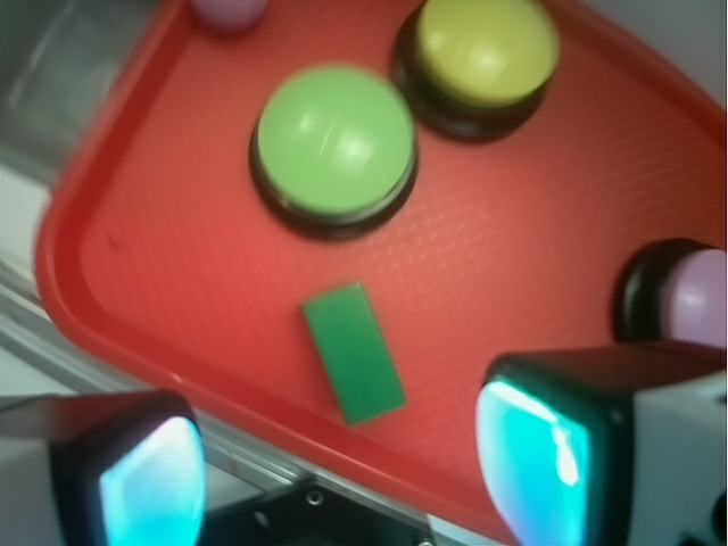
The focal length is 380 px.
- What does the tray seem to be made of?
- Plastic, by the look of it.
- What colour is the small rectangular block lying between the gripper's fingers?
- The block is green.
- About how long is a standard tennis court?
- A standard tennis court is about 23.8 metres long.
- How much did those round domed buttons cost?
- I can't tell from the photo.
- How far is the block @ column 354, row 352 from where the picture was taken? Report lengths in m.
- I'd estimate 0.164 m.
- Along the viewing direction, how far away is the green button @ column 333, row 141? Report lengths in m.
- Estimated at 0.164 m.
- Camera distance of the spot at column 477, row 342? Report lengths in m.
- 0.198 m, roughly.
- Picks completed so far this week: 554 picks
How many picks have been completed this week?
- 554 picks.
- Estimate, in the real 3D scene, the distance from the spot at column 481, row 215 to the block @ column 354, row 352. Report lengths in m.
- 0.104 m
